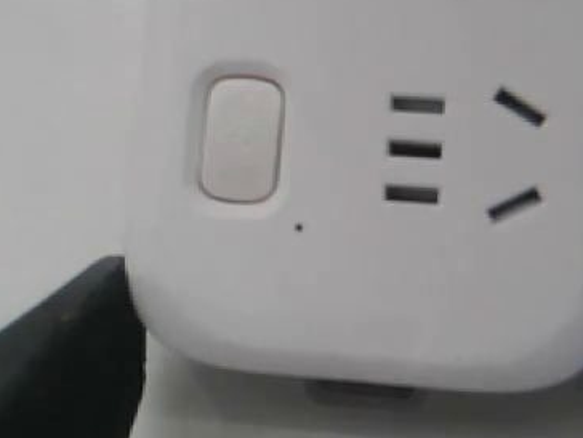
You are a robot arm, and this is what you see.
Locate the power strip with one point.
Answer:
(369, 267)
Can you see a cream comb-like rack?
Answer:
no
